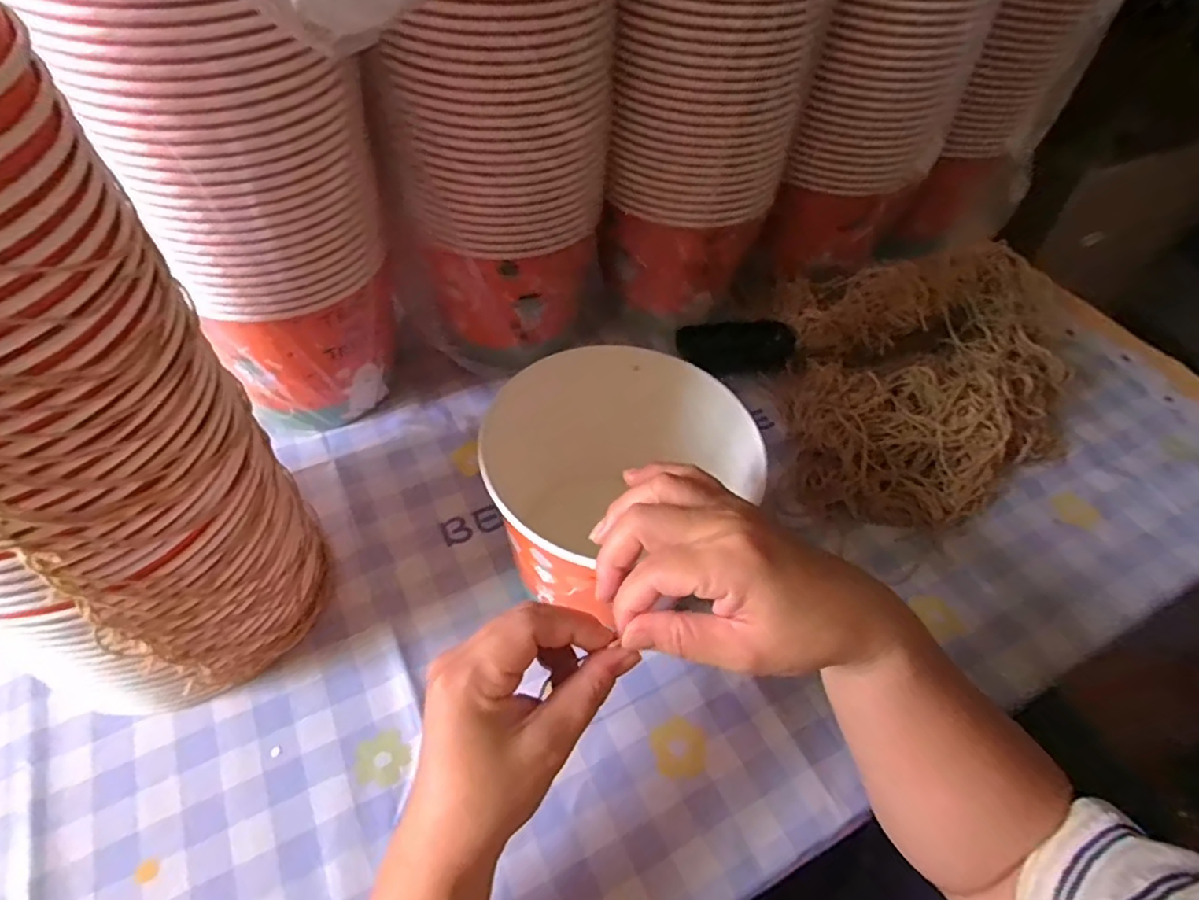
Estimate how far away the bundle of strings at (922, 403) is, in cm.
56.8
